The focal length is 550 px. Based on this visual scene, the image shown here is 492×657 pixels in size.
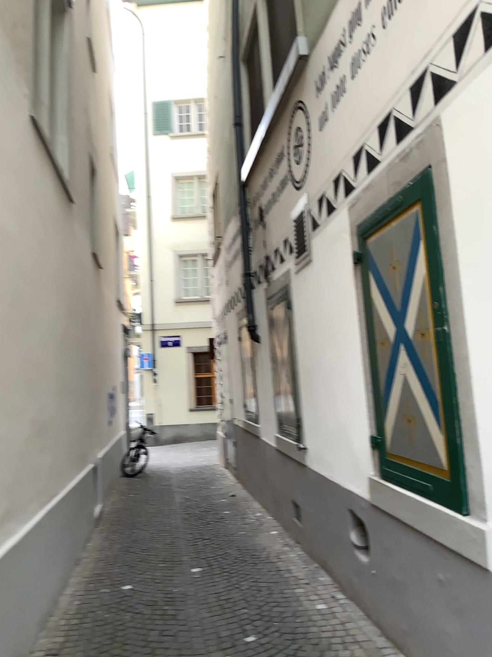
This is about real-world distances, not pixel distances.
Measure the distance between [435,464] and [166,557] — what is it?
3235 mm

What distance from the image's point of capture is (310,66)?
161 inches

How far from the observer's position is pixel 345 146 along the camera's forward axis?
3.43 metres

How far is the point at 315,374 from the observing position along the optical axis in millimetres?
4398

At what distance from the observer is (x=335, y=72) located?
11.6 feet

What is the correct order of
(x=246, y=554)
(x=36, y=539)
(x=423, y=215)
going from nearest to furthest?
(x=423, y=215) < (x=36, y=539) < (x=246, y=554)

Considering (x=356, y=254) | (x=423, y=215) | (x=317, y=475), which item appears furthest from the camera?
(x=317, y=475)

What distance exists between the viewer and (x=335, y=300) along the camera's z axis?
386 cm

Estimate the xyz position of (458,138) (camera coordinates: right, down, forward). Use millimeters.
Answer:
(828, -735, 2141)

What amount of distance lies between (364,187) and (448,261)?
1.05 m

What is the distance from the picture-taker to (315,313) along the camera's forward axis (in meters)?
4.29

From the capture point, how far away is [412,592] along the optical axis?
2783 millimetres

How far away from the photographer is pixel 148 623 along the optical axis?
3.66 m

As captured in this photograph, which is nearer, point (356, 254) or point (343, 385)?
point (356, 254)

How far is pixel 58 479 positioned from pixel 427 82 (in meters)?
3.88

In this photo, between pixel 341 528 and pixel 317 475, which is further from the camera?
pixel 317 475

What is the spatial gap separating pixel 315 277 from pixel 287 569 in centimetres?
239

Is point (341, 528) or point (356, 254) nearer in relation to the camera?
point (356, 254)

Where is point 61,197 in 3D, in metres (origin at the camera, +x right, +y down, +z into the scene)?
(-1.68, -1.17, 4.97)

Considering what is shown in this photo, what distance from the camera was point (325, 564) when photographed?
4.30 metres

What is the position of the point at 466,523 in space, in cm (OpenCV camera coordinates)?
(89, 80, 223)

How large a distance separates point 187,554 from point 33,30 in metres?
4.53

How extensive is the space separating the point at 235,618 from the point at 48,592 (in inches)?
52.4
